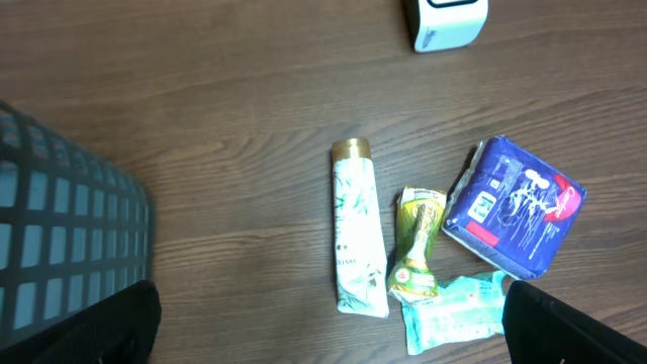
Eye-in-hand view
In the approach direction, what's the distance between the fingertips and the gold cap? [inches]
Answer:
12.1 inches.
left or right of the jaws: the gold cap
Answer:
Pretty sure it's right.
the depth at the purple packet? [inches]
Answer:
That's 14.6 inches.
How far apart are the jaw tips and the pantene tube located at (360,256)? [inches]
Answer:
Roughly 11.3 inches.
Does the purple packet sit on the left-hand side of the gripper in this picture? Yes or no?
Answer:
no
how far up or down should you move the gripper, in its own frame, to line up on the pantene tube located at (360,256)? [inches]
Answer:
You'd move 6.6 inches down.
